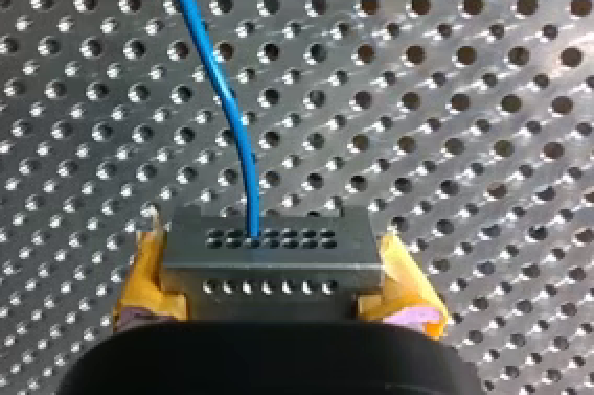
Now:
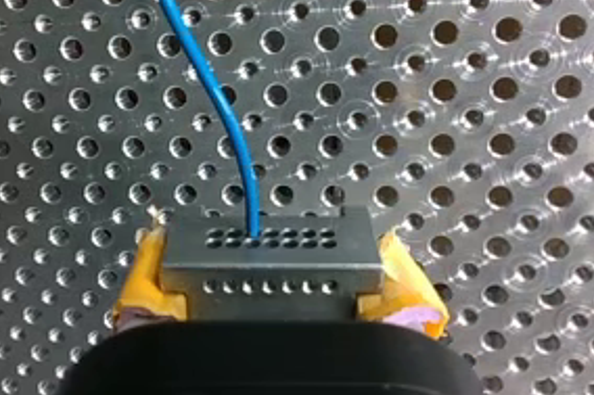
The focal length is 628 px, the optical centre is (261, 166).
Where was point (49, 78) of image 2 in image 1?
[63, 27]
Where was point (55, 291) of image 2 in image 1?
[63, 219]
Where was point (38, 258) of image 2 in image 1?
[48, 189]
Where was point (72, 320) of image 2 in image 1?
[77, 245]
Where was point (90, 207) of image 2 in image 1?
[98, 146]
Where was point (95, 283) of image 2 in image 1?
[100, 213]
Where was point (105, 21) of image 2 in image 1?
out of view
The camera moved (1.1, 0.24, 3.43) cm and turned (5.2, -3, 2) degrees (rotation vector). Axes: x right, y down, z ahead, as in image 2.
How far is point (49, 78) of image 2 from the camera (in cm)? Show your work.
In image 1: (63, 27)
Lens distortion: small
With the camera's turn undone = (63, 27) rotated by (-5.2, 3, -2) degrees = (98, 94)
Shift in x = 98 - 49 = 49 px
Pixels from centre = 98 - 261 = -163 px
Depth = (focal length × move right - pixels from centre × move ahead) / shift = (628 × 1.1 - (-163) × 3.43) / 49 = (690.8 - (-559.09)) / 49 = 1249.89 / 49 = 25.5 cm
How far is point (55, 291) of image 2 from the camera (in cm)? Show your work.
In image 1: (63, 219)
Lens distortion: small
With the camera's turn undone = (63, 219) rotated by (-5.2, 3, -2) degrees = (99, 282)
Shift in x = 99 - 55 = 44 px
Pixels from centre = 99 - 261 = -162 px
Depth = (focal length × move right - pixels from centre × move ahead) / shift = (628 × 1.1 - (-162) × 3.43) / 44 = (690.8 - (-555.66)) / 44 = 1246.46 / 44 = 28.3 cm
